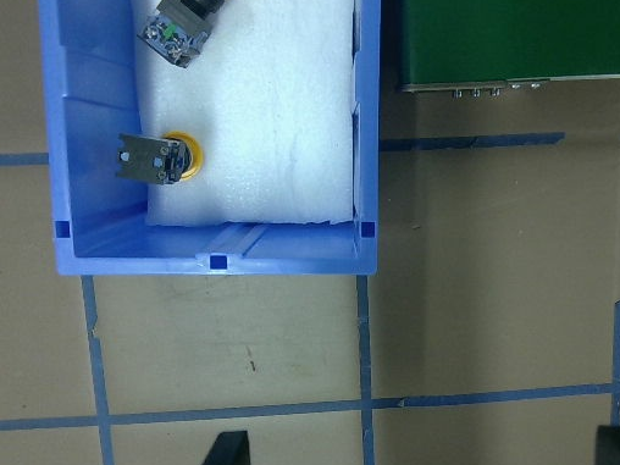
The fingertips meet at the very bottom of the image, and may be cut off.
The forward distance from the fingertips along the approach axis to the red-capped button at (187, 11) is 27.0 centimetres.
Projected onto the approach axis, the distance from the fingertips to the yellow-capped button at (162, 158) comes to 23.0 centimetres.
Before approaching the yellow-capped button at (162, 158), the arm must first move 15.6 centimetres to the left and 8.7 centimetres up.
